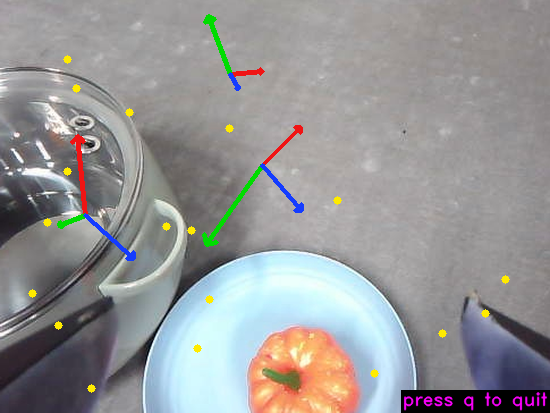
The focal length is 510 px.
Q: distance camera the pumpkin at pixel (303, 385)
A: 33.8 centimeters
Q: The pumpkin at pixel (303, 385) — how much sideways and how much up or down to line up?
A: Right 0.9 centimeters / down 15.7 centimeters
